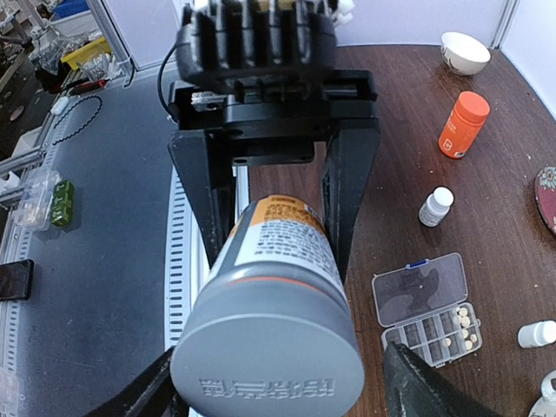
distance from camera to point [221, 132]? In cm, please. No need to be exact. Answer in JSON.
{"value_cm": 13}
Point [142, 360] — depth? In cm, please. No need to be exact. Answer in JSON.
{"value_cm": 33}
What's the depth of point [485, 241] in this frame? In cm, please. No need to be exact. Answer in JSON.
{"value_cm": 36}
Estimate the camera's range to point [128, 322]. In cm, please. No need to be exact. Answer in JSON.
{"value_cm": 36}
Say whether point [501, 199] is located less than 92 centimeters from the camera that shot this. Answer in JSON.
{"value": true}
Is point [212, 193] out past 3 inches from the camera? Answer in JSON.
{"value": true}
